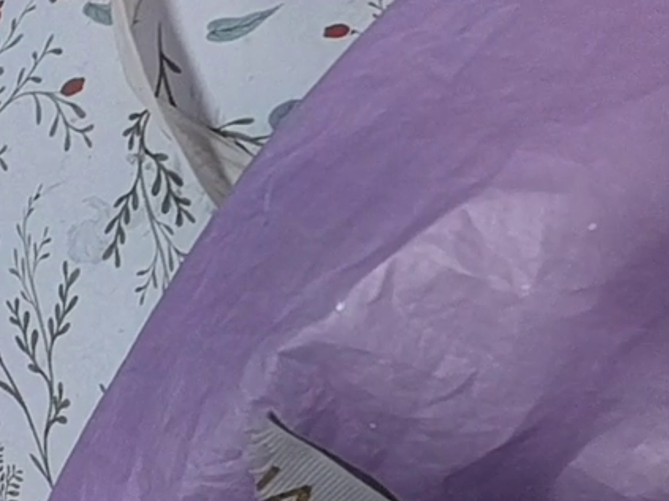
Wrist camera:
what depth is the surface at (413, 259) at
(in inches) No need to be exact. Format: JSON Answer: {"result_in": 3}
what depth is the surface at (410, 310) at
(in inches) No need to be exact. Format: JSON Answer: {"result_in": 3}
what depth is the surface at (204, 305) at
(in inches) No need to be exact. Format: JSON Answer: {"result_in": 4}
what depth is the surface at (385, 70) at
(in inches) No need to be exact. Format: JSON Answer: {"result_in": 4}
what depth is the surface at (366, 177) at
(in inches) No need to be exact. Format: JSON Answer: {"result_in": 3}
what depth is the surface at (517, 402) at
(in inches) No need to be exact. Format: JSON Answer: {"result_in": 3}
